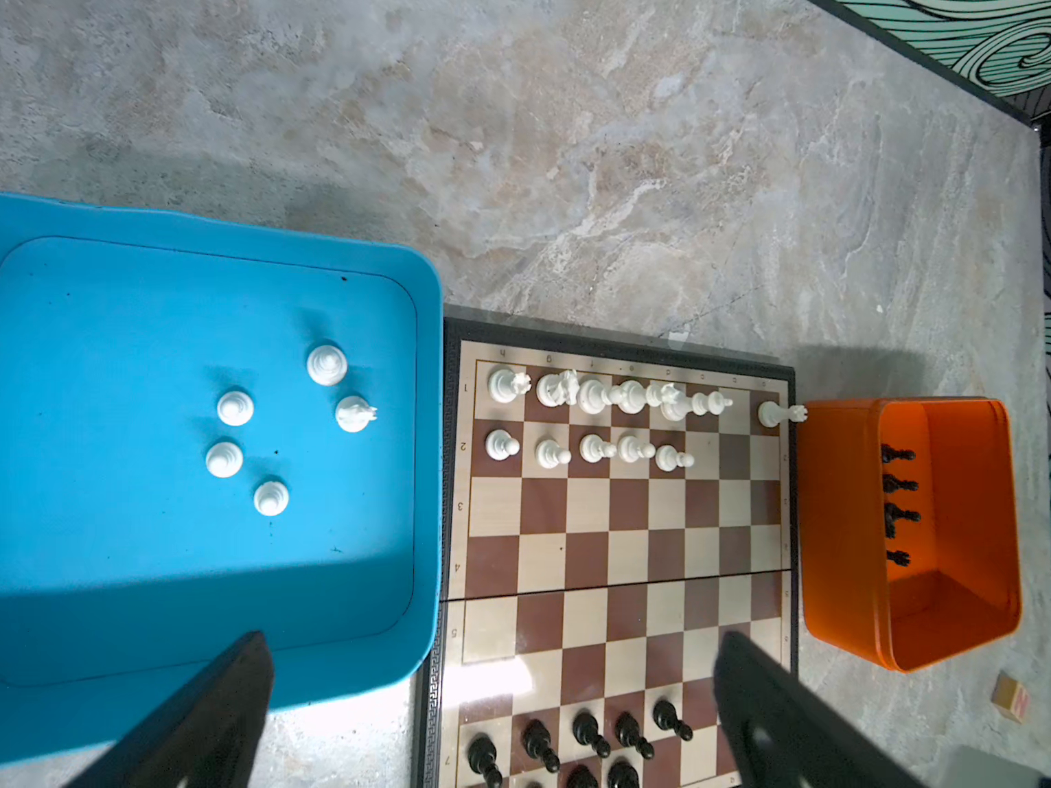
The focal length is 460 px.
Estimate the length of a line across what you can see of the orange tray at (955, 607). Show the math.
Actual span ≈ 21.9 cm
Opposite edges: (902, 399), (915, 671)
Apparent span = √((915 - 902)² + (671 - 399)²) = 272 px
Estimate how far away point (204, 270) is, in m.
0.227
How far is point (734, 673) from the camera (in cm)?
8.7
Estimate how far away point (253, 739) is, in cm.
8.6
